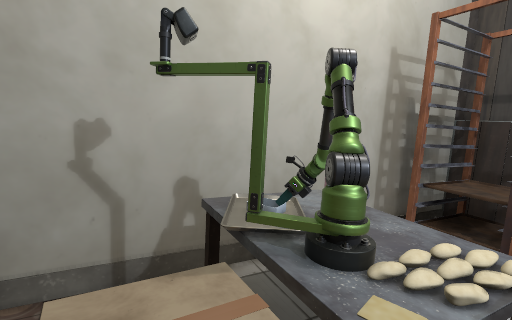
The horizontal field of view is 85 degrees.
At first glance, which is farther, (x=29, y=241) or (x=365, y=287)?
(x=29, y=241)

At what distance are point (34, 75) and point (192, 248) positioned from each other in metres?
1.028

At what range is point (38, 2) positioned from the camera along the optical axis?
1.061m

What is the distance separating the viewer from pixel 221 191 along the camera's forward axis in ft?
4.995

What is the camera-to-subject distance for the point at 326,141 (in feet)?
2.901

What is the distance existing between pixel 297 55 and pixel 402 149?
1183 mm

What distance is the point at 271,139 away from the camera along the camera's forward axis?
1.624 m

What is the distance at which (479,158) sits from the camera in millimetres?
2303

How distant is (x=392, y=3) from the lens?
1925 mm

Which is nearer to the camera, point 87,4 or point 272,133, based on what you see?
point 87,4

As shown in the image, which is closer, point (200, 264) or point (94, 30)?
point (94, 30)

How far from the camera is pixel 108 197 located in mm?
1267

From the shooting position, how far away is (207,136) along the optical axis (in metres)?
1.443

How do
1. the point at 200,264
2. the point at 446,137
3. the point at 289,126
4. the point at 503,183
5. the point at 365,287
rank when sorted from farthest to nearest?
the point at 446,137 > the point at 503,183 > the point at 289,126 > the point at 200,264 > the point at 365,287

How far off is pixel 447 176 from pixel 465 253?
6.933 ft

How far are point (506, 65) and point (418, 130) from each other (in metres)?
1.256

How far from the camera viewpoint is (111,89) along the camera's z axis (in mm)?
1213

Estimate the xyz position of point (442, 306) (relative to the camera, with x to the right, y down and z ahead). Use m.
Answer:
(0.345, 0.271, 0.523)

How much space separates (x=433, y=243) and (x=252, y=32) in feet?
4.082

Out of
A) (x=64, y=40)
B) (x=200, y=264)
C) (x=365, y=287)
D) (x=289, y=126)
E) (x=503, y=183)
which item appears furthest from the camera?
(x=503, y=183)

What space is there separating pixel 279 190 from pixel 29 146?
3.977 feet

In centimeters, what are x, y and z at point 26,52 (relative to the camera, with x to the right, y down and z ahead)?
(-86.6, -40.6, 106.5)

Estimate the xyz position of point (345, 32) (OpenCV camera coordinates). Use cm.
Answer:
(56.1, -79.9, 176.9)
